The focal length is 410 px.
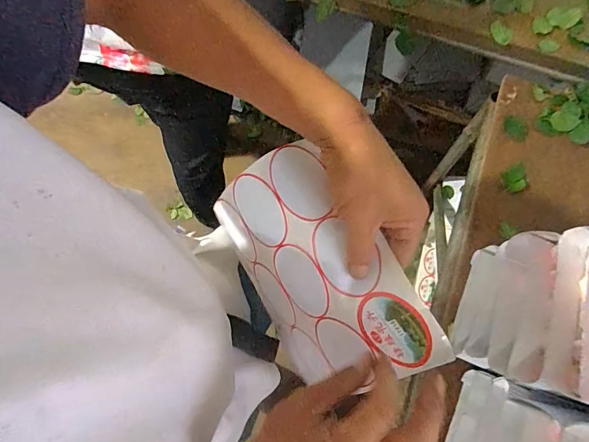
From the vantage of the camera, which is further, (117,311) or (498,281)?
(498,281)

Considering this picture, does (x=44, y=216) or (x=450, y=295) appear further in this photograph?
(x=450, y=295)

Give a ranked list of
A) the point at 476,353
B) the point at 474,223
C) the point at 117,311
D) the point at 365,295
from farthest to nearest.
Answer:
the point at 474,223
the point at 476,353
the point at 365,295
the point at 117,311

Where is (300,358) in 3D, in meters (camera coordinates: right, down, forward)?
(0.007, 0.146, 0.438)

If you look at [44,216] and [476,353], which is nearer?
[44,216]

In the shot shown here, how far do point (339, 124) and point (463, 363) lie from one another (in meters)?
0.469

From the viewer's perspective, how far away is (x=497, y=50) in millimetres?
717

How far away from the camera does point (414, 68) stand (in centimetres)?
120.4

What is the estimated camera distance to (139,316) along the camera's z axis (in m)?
0.273

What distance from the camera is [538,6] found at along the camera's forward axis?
720 mm

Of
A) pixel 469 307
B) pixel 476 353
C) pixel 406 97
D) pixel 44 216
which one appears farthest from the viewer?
pixel 406 97

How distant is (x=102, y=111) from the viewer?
1.409 m

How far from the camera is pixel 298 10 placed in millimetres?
803

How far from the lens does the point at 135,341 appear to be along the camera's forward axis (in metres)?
0.261

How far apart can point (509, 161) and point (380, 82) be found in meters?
0.660

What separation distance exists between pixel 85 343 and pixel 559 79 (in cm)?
84.8

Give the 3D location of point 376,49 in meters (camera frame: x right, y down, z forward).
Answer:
(0.242, -0.505, 1.203)

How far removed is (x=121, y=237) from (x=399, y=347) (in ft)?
0.772

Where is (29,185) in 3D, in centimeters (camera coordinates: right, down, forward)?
(-14.1, -1.9, 22.4)

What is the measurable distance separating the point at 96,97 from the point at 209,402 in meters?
1.328

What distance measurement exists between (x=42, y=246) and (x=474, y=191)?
0.651 metres

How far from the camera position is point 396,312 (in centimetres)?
33.6

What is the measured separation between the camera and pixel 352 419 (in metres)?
0.281
